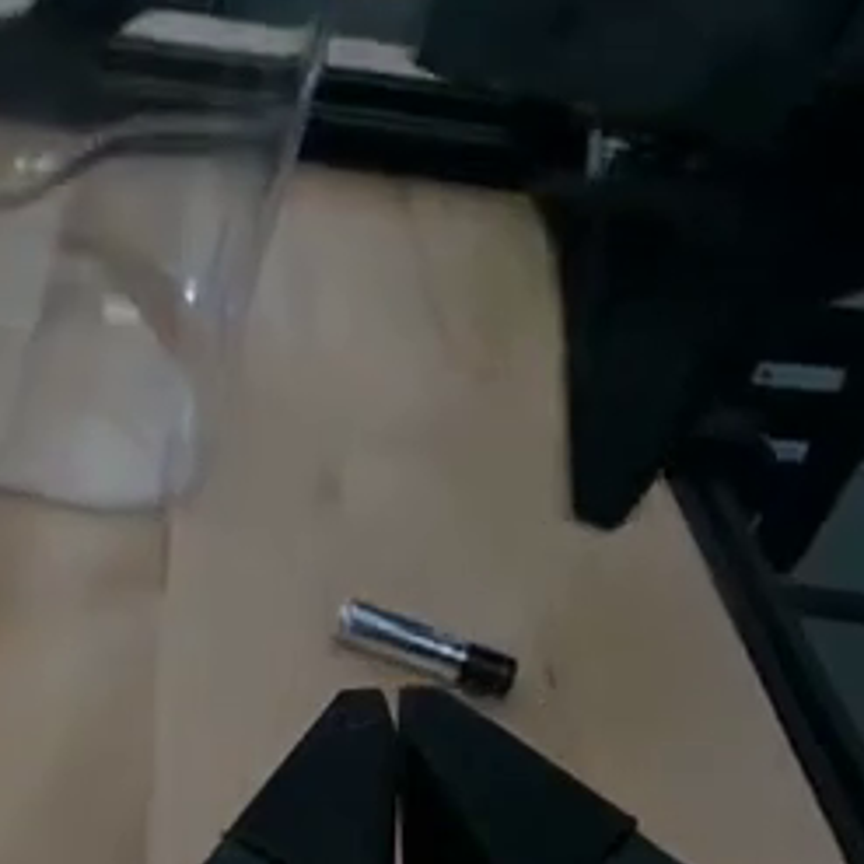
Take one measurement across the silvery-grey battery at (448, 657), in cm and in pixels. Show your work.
True size ≈ 4.5 cm
Edges: (337, 615), (514, 683)
Size in the image = √((514 - 337)² + (683 - 615)²) = 190 px
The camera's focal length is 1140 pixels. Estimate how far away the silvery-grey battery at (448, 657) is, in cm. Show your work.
Distance = focal length × true size / size in the image = 1140 × 4.5 / 190 = 27.0 cm
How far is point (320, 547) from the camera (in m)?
0.30
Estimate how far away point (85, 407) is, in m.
0.33
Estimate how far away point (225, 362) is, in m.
0.36
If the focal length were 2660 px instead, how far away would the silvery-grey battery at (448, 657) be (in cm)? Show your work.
Distance = focal length × true size / size in the image = 2660 × 4.5 / 190 = 63.0 cm
